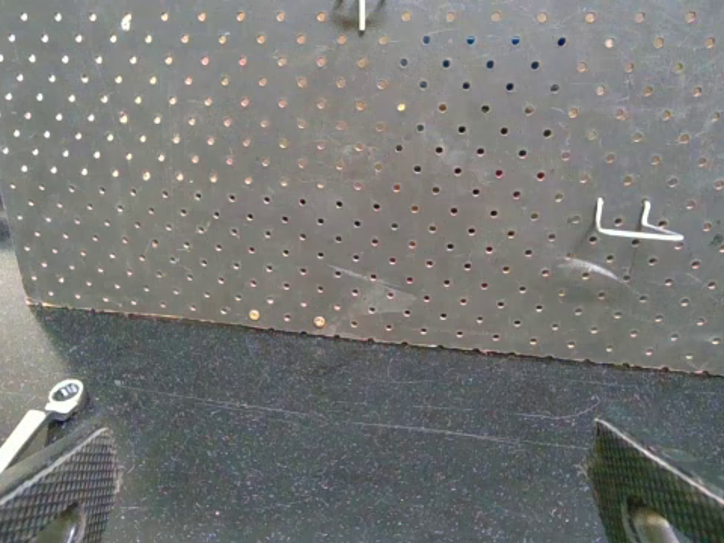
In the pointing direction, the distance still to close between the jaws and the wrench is 17 centimeters.
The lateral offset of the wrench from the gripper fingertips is 19 centimeters to the left.
